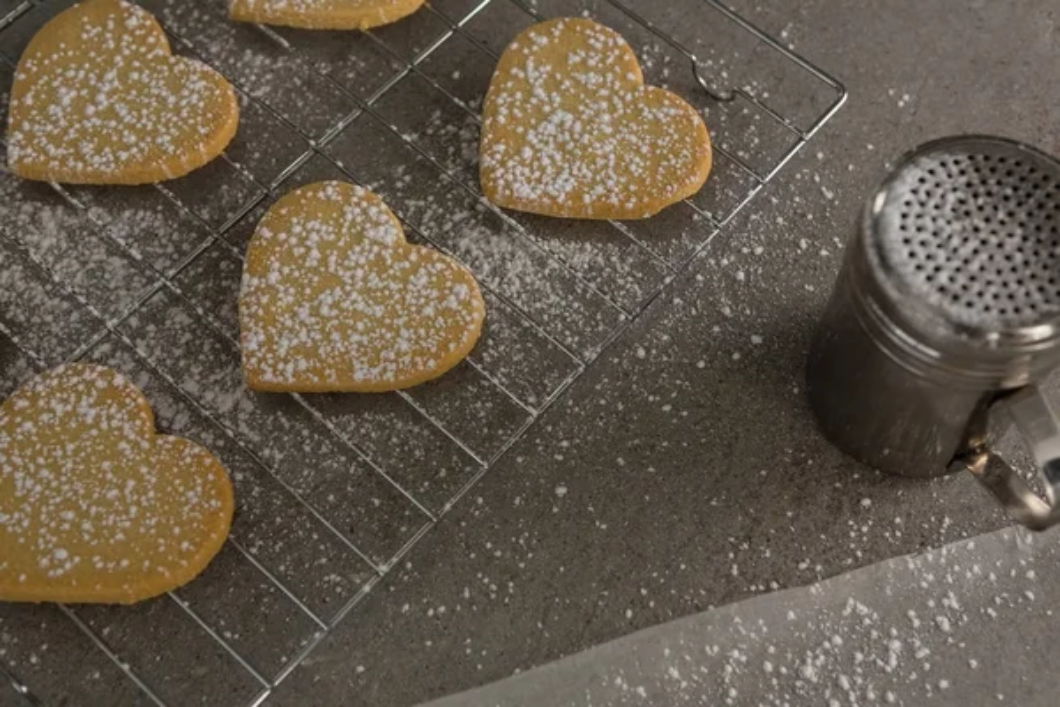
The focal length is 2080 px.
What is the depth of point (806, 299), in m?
0.673
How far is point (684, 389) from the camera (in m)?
0.656
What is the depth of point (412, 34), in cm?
71.2
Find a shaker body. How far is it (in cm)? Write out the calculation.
Location: (882, 395)
Opposite edges: (820, 322), (946, 472)
Apparent span = √((946 - 820)² + (472 - 322)²) = 196 px
Real span ≈ 5.8 cm
Depth = focal length × real span / apparent span = 2080 × 5.8 / 196 = 61.6 cm
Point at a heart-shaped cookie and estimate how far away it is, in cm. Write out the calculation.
Location: (350, 299)
Opposite edges: (244, 271), (479, 331)
Apparent span = √((479 - 244)² + (331 - 271)²) = 243 px
Real span ≈ 7.5 cm
Depth = focal length × real span / apparent span = 2080 × 7.5 / 243 = 64.2 cm
